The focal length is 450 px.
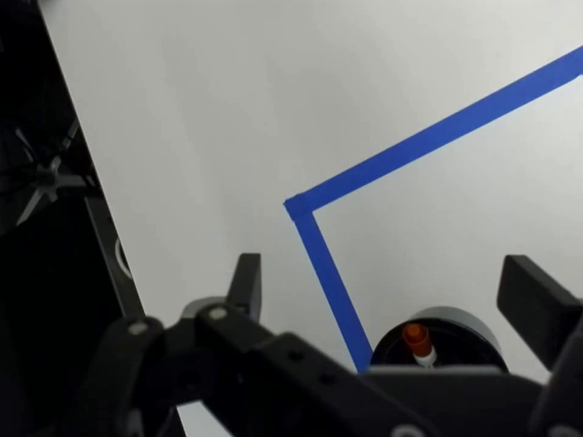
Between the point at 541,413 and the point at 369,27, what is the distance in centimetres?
45.7

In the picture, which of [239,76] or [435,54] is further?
[239,76]

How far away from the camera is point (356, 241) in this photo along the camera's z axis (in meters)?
0.462

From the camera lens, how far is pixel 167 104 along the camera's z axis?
571 millimetres

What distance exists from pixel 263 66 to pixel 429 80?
18.9 centimetres

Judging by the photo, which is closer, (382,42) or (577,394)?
(577,394)

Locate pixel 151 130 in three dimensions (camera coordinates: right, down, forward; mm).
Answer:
(-181, -114, 579)

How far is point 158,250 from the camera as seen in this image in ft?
1.861

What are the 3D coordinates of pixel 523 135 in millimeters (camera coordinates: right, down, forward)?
(209, -75, 400)

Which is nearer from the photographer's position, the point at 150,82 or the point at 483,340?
the point at 483,340

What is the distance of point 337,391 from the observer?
0.081m

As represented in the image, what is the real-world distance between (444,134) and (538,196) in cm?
10.1

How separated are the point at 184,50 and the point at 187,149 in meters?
0.126

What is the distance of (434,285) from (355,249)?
0.280 ft

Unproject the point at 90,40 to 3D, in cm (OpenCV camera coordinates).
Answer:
(-28.4, -25.1, 63.4)

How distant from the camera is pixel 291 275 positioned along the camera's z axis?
1.611 feet

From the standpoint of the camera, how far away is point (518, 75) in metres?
0.404

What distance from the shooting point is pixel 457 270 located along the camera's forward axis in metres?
0.420

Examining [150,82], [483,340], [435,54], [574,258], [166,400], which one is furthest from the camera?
[150,82]

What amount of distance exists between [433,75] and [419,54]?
0.026 m

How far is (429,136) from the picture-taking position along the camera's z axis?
17.13 inches

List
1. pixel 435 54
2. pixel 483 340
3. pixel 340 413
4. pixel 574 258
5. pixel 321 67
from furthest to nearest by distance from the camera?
1. pixel 321 67
2. pixel 435 54
3. pixel 574 258
4. pixel 483 340
5. pixel 340 413

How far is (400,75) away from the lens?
0.449m
